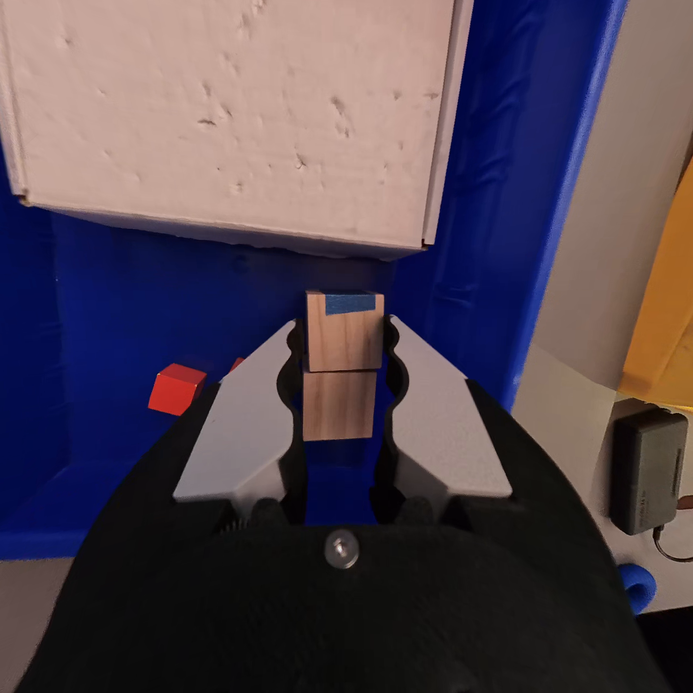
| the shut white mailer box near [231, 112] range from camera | 0.104 m. |
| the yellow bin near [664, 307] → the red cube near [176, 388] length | 0.349 m. |
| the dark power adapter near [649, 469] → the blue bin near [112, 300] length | 0.463 m. |
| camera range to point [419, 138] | 0.117 m. |
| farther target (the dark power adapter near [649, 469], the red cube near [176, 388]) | The dark power adapter. |
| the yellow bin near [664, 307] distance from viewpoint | 0.226 m. |
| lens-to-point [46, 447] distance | 0.159 m. |
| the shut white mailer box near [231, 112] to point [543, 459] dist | 0.146 m. |
